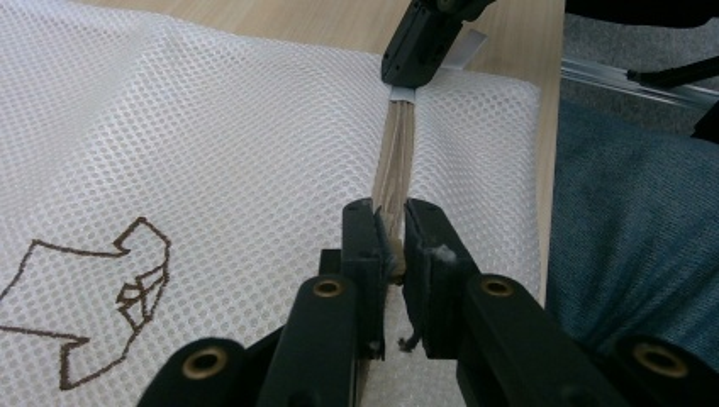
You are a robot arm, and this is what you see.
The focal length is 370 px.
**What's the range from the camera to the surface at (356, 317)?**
0.066 m

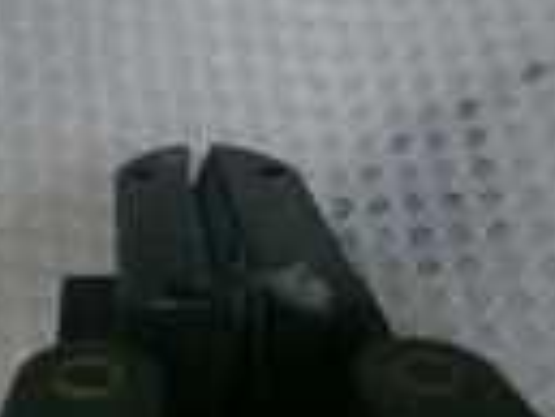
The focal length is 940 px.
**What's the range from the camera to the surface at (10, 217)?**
0.113 m

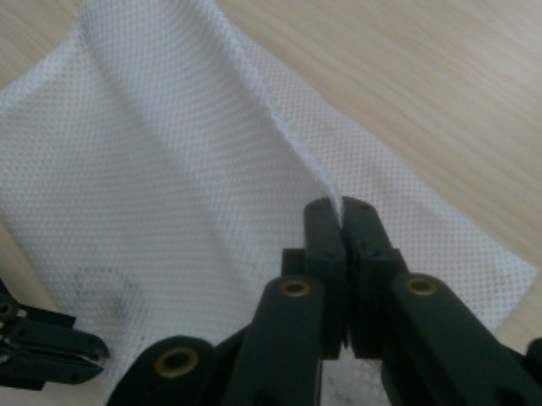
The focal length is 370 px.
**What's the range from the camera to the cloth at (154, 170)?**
0.210 m

